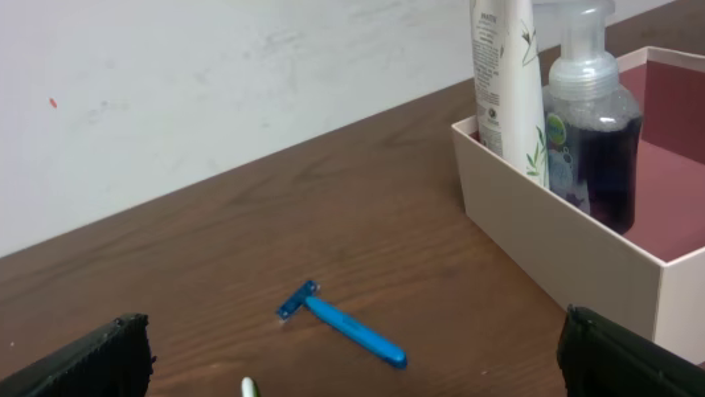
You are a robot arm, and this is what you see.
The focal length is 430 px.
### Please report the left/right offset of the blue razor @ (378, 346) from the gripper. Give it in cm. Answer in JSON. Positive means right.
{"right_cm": 2.3}

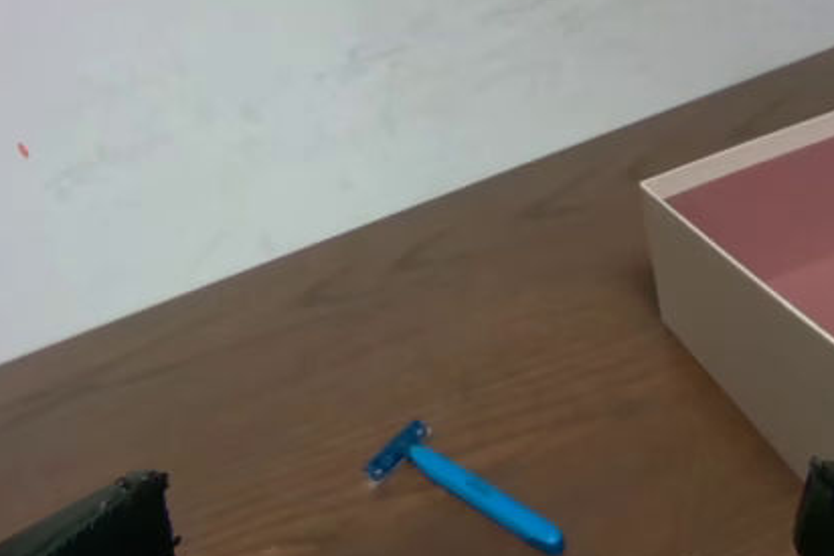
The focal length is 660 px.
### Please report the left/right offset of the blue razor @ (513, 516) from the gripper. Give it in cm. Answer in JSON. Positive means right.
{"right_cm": 2.0}

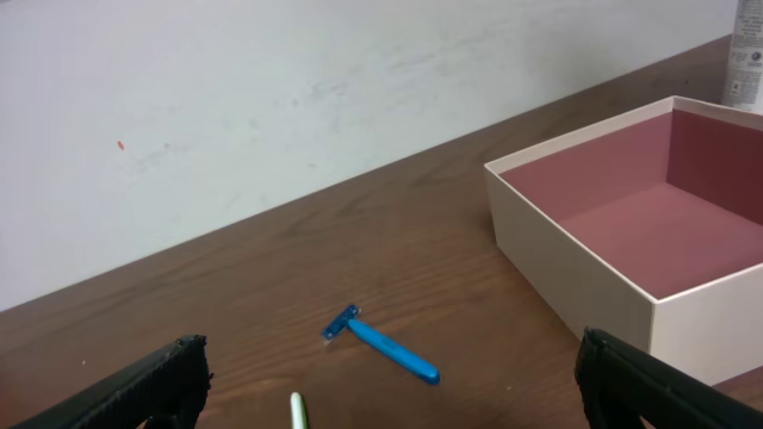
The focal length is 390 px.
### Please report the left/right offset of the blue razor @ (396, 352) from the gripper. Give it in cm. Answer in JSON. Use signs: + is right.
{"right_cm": 1.0}

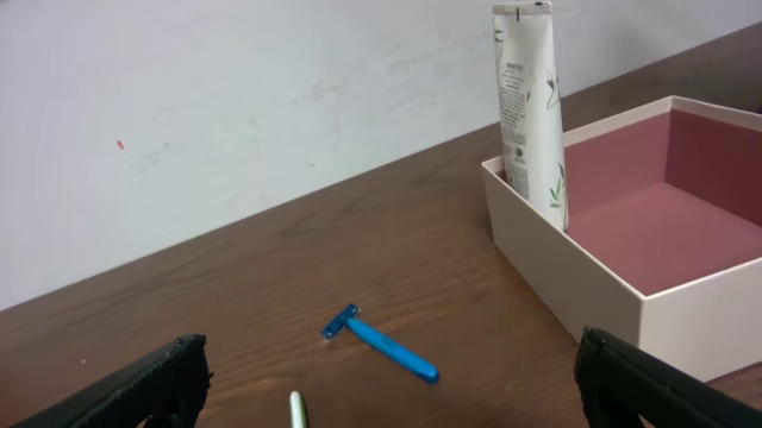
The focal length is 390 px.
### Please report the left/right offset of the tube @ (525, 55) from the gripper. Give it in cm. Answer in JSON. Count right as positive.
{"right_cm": 10.2}

